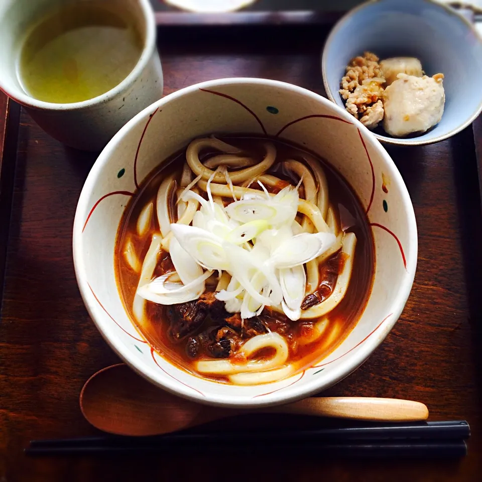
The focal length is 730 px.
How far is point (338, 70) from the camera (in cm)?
38.9
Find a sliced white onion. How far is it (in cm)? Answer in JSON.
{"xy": [174, 287], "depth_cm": 34.5}
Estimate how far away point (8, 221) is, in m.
0.382
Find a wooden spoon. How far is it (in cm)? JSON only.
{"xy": [175, 413], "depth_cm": 35.4}
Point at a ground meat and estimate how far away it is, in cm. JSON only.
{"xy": [364, 89], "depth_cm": 37.8}
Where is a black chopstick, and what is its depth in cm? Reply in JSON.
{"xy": [293, 438], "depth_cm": 35.4}
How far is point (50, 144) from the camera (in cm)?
39.1
